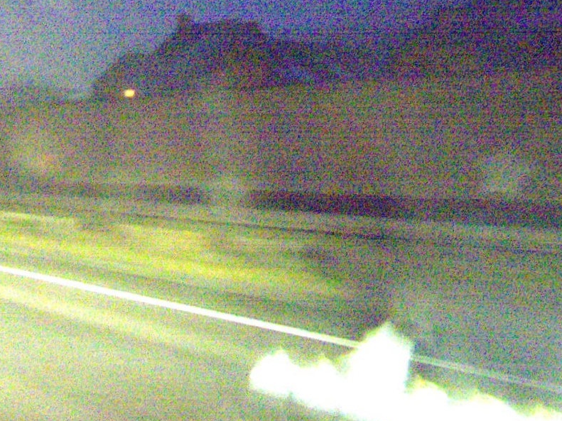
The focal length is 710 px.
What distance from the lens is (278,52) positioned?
69.7 metres

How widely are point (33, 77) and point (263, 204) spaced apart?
63.2m

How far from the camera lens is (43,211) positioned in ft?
33.0

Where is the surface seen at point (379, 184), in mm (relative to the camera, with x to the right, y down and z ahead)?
(1065, -279, 7736)

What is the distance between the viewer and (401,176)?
7536mm

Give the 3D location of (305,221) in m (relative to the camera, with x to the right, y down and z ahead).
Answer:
(0.24, 0.10, 7.01)

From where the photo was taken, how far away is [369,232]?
6.61 metres

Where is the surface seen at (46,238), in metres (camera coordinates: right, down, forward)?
(-3.40, 0.40, 10.27)

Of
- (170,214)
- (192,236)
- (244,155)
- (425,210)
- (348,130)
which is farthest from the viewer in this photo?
(192,236)

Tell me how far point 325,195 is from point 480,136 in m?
2.00

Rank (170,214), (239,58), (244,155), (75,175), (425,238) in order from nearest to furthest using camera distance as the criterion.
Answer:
(425,238)
(170,214)
(244,155)
(75,175)
(239,58)

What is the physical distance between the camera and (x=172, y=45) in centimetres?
5920

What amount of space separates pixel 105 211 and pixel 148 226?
873 mm

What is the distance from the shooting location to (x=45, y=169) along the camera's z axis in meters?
12.0

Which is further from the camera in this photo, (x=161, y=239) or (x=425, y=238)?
(x=161, y=239)

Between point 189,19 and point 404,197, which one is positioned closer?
point 404,197

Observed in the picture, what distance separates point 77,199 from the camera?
9452 millimetres

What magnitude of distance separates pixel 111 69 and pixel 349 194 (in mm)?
53239

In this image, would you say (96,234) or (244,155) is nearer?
(244,155)

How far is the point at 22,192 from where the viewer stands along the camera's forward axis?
494 inches

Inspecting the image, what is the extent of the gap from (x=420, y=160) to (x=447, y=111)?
0.57 metres

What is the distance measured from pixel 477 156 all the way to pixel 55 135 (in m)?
7.45

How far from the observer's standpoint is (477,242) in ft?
19.3
